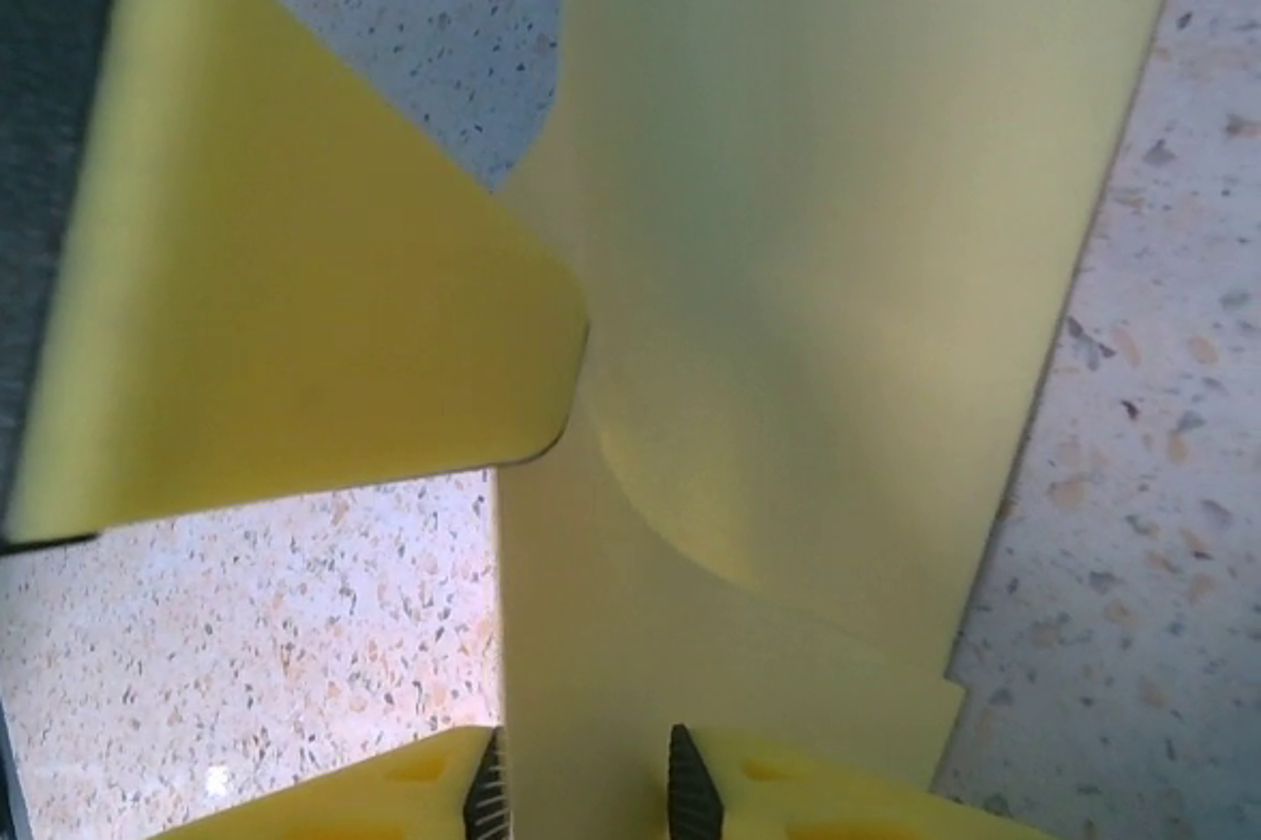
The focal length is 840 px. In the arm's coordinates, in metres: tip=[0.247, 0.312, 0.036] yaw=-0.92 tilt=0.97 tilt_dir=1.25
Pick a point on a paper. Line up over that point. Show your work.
Paper: pixel (854, 253)
Going straight down, the gripper lands at: (649, 762)
Gap right in the picture ≈ 0.026 m
Gap up in the picture ≈ 0.066 m
Picture right, in the arm's axes = (cos(yaw), sin(yaw)) = (cos(-0.92), sin(-0.92)) = (0.606, -0.796)
Picture up, in the arm's axes = (-sin(yaw), cos(yaw)) = (0.796, 0.606)
Move = gap right * picture right + gap up * picture up = 0.026 * (0.606, -0.796) + 0.066 * (0.796, 0.606) = (0.068, 0.019) m
New position = tip + move = (0.247, 0.312) + (0.068, 0.019) = (0.315, 0.331) m
Distance to move = sqrt(0.068^2 + 0.019^2) = 0.071 m
Lined up already (within 0.02 m)? 0.071 >= 0.02, so no
